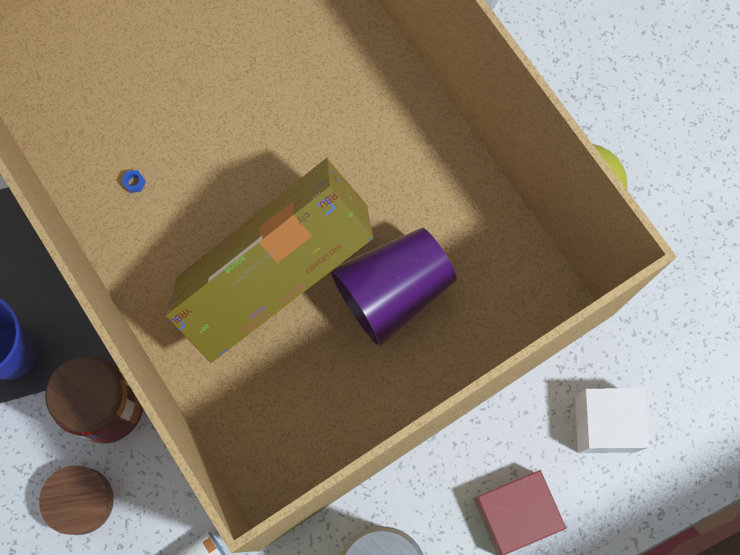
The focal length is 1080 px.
Estimate depth: point x=233, y=222. Answer in cm.
Estimated at 105.4 centimetres.

In this picture, how far from the camera is the cup located at x=394, y=282? Answer in cm.
Somewhere near 95.8 centimetres.

What's the range from the camera to the jar located at x=92, y=400? Answer in cm.
Roughly 91.8 centimetres from the viewpoint.

